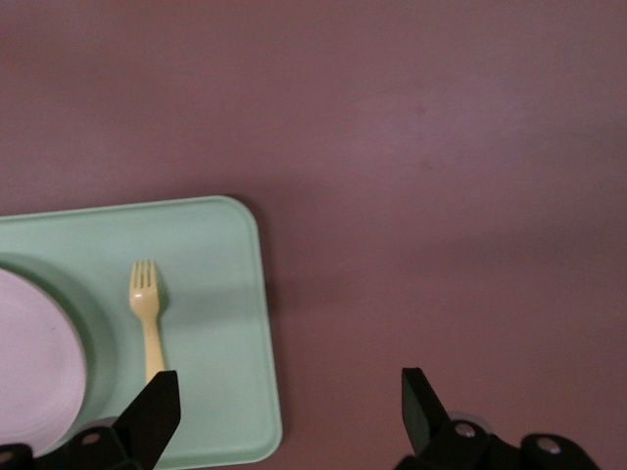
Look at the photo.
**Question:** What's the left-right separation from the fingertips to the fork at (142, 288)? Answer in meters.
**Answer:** 0.14 meters to the left

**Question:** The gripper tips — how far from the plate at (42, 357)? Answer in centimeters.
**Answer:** approximately 31 centimeters

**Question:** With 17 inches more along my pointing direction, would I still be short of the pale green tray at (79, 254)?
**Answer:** no

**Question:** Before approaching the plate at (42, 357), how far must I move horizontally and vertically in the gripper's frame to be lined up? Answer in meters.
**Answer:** 0.24 meters to the left, 0.07 meters down

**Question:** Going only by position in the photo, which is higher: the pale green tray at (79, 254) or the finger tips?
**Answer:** the pale green tray at (79, 254)

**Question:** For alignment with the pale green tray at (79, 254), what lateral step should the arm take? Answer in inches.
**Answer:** 8 inches to the left

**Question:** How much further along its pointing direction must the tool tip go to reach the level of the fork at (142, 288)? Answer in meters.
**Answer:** approximately 0.18 meters

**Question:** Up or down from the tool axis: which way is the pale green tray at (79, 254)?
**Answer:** up

